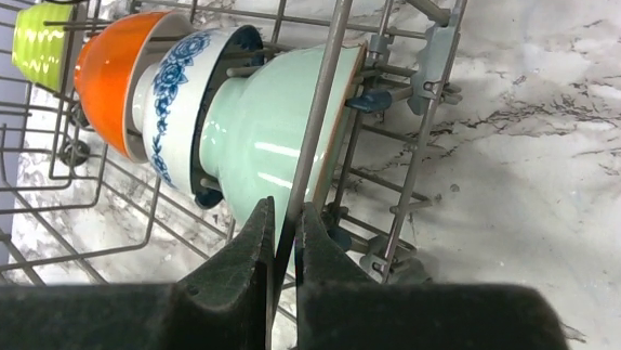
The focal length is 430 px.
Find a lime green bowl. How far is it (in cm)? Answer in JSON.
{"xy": [38, 43], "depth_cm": 41.9}
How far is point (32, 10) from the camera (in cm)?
42.1
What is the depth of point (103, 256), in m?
0.521
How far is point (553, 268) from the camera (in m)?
0.228
